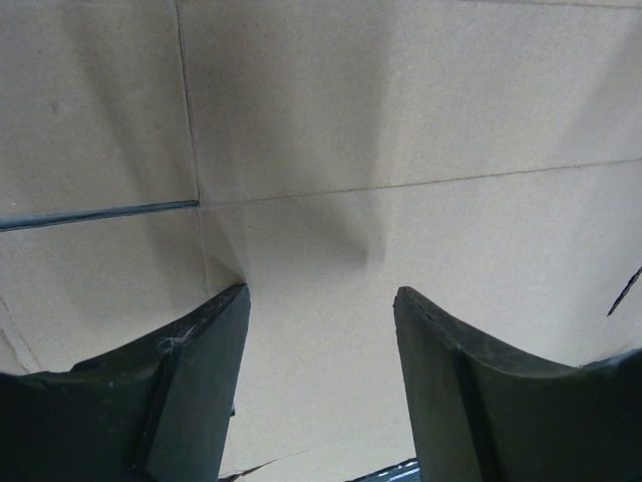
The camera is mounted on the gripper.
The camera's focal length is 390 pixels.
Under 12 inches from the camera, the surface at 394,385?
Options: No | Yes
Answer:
Yes
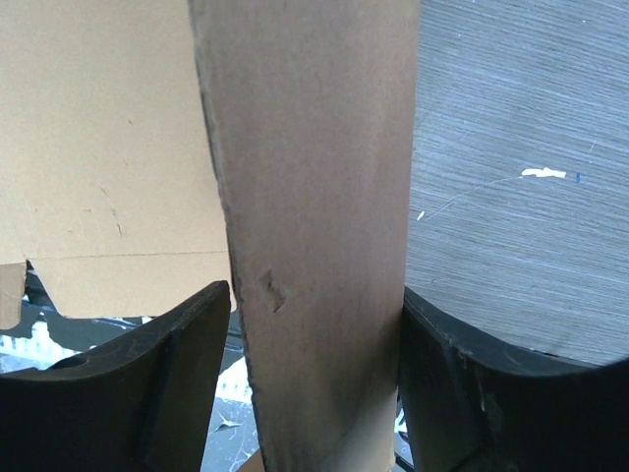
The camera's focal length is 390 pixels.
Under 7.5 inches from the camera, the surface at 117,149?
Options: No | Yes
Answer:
No
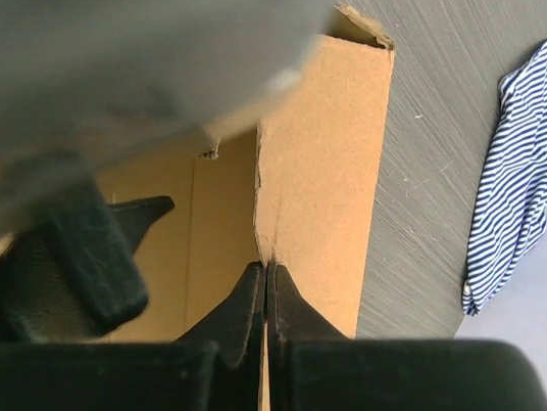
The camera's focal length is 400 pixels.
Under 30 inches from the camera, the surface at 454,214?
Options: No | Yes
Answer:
Yes
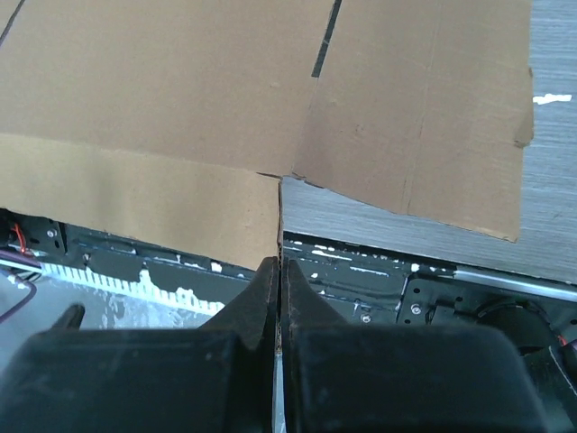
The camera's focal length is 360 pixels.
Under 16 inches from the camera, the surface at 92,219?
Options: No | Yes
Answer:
Yes
